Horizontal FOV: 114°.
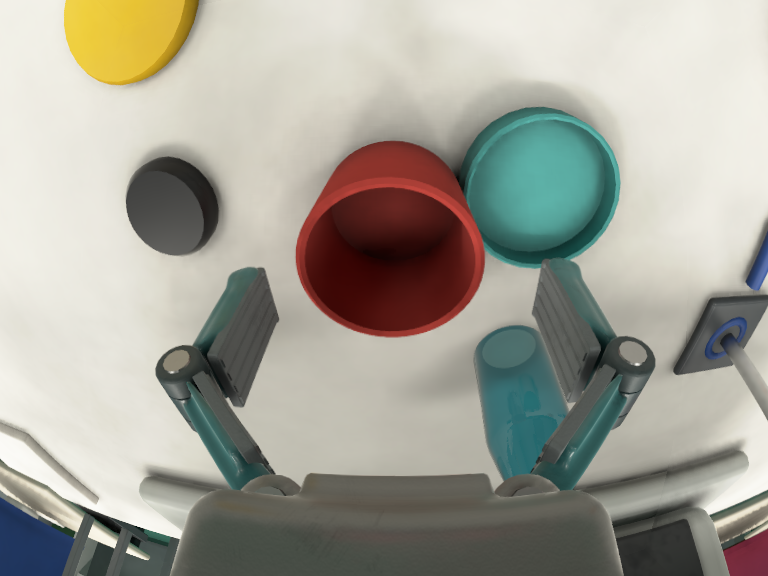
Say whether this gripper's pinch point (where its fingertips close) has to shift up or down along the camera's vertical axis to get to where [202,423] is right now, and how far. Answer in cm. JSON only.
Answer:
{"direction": "down", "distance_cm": 3.4}

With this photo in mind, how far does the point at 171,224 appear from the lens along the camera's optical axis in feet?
0.69

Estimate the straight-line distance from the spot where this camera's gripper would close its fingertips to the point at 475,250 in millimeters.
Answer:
38

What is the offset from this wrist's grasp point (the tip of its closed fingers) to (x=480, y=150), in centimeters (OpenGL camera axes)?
(4.0, 6.7, -3.8)

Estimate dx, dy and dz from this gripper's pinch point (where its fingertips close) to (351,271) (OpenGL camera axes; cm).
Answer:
(-2.4, 0.9, -7.1)

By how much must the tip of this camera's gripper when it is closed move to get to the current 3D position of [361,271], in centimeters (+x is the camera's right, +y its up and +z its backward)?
(-1.9, 0.9, -7.7)

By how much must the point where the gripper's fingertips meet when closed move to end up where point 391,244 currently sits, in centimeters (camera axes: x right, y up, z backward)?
(-0.3, 2.5, -8.6)

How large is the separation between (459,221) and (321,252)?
0.07 metres

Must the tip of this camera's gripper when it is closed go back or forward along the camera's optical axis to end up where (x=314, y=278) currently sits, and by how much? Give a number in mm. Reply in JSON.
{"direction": "forward", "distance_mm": 37}

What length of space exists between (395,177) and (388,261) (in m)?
0.09

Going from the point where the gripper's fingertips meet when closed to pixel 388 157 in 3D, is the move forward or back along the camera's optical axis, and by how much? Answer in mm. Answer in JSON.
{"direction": "forward", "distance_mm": 24}

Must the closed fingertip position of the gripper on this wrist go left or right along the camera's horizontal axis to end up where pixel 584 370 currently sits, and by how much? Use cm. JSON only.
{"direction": "right", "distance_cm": 4.8}

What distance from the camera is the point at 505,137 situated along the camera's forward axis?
0.598ft

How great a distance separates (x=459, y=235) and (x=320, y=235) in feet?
0.23

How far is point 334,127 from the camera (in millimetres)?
188

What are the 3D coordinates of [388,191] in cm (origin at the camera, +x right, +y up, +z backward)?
(0.2, 5.2, -20.2)

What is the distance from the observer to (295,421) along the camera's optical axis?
1.141 feet

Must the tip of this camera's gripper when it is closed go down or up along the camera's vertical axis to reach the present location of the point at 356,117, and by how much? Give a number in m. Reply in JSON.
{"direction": "up", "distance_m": 0.088}

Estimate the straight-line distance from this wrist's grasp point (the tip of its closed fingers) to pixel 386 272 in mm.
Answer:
84

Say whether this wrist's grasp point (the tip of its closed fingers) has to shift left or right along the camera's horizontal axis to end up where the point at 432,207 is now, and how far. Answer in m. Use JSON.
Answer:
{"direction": "right", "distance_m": 0.020}
